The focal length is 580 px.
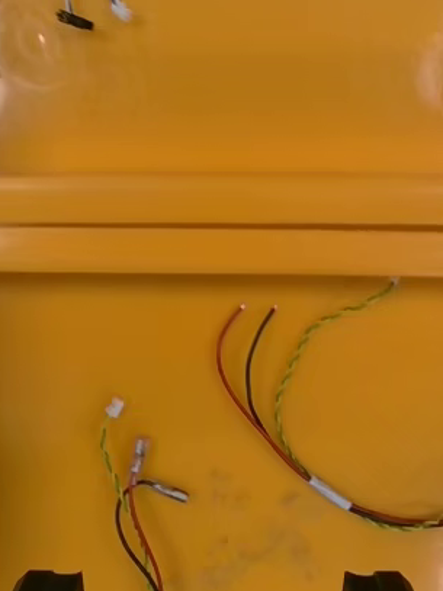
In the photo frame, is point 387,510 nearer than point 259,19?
No

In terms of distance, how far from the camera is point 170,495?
268 millimetres

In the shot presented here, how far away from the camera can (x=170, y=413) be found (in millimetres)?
266

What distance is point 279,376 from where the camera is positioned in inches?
10.36

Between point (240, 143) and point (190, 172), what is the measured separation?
0.025m

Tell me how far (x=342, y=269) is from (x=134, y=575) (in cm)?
19.0

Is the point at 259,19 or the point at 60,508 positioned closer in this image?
the point at 259,19

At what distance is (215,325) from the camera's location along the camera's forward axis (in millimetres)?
260

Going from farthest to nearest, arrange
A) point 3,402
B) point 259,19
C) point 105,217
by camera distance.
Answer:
point 3,402 → point 259,19 → point 105,217

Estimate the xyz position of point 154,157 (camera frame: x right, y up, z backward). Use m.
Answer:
(-0.029, 0.059, -0.249)

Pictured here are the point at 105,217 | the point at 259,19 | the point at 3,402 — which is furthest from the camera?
the point at 3,402

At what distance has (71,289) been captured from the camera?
0.257 m

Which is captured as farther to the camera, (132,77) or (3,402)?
(3,402)

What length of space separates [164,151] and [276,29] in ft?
0.225

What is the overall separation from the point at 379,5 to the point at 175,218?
13.4 centimetres

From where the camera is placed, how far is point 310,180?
190 mm

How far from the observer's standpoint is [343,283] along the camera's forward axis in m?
0.257

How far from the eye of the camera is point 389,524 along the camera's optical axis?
273 millimetres

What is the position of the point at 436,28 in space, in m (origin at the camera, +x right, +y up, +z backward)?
(0.090, 0.112, -0.241)

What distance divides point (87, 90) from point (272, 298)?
0.120 m

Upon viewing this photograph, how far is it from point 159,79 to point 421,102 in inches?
4.42

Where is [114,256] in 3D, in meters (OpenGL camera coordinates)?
(-0.036, 0.013, -0.192)

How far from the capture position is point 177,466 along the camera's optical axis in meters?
0.270
